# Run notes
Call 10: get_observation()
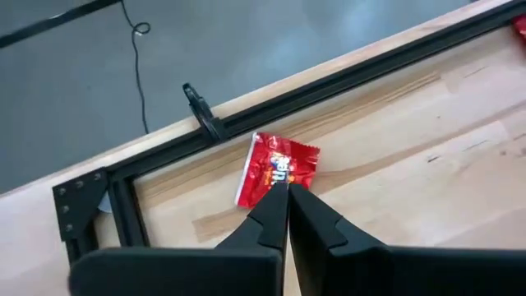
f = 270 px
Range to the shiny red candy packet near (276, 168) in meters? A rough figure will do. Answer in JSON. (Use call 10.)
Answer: {"answer_m": 0.29}
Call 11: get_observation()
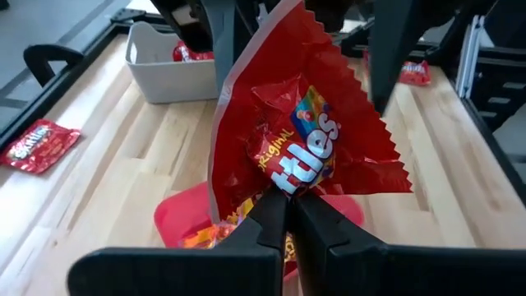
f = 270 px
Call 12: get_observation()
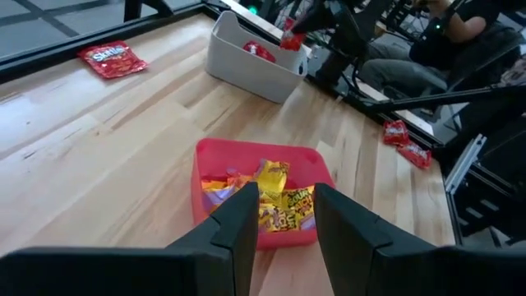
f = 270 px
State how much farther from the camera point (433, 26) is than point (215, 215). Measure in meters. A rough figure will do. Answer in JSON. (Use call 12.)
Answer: {"answer_m": 1.48}
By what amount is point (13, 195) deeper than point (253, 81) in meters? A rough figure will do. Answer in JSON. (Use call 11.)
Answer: {"answer_m": 0.23}
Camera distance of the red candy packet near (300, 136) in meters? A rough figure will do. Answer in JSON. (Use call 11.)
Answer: {"answer_m": 0.10}
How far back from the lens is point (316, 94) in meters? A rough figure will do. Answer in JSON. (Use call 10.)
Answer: {"answer_m": 0.30}
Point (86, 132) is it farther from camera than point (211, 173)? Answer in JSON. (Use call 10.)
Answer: {"answer": true}
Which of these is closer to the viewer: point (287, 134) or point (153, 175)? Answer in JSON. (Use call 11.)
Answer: {"answer": "point (287, 134)"}
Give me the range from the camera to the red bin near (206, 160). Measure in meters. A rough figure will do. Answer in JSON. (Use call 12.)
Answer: {"answer_m": 0.34}
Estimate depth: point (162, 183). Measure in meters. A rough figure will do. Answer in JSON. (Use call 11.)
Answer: {"answer_m": 0.36}
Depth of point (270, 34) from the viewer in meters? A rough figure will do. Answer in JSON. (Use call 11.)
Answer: {"answer_m": 0.09}
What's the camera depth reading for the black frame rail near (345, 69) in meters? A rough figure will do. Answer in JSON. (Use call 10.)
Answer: {"answer_m": 0.30}
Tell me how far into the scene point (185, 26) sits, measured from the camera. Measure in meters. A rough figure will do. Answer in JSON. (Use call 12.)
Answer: {"answer_m": 0.60}
